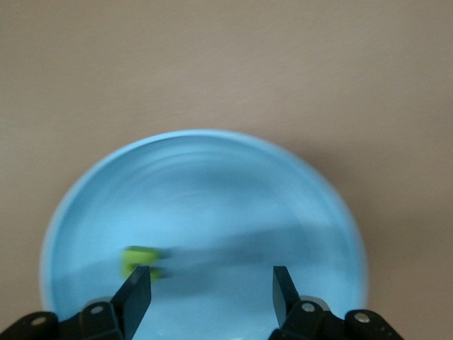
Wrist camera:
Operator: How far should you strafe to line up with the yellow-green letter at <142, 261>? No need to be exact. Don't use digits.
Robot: Left by five centimetres.
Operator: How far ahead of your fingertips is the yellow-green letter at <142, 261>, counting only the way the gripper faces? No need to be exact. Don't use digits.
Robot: Two centimetres.
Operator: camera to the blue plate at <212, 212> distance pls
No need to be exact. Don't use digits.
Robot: Eighteen centimetres.
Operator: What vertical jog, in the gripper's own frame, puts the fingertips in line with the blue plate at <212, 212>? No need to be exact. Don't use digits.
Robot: Up by three centimetres.
